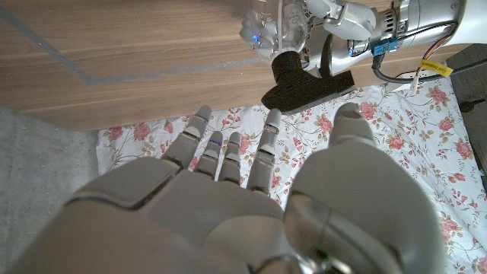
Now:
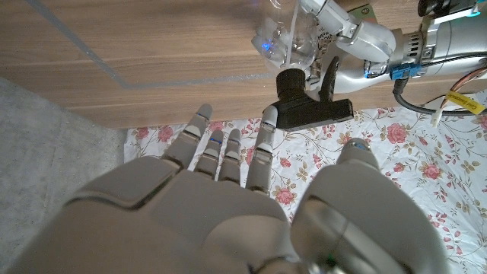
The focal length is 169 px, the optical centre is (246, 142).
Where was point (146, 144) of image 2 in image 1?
[121, 144]
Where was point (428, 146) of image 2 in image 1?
[393, 120]
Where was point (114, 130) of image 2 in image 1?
[82, 133]
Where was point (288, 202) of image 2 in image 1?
[273, 186]
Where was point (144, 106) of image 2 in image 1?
[115, 103]
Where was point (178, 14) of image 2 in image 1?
out of view
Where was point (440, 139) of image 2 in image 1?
[401, 113]
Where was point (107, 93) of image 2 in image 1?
[70, 91]
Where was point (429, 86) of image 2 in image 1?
[390, 65]
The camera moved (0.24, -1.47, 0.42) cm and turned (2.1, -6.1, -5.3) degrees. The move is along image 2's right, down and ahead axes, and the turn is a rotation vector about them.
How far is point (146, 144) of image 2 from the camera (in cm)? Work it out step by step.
In image 1: (121, 144)
Lens distortion: small
With the camera's turn undone = (121, 144) rotated by (-2.1, 6.1, 5.3) degrees = (147, 140)
Parallax in y = 140 − 144 = -4 px, too small to triangulate
Estimated depth ≈ 66.9 cm
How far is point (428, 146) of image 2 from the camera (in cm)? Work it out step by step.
In image 1: (393, 120)
Lens distortion: small
With the camera's turn undone = (393, 120) rotated by (-2.1, 6.1, 5.3) degrees = (429, 140)
Parallax in y = 140 − 146 = -6 px, too small to triangulate
Estimated depth ≈ 69.4 cm
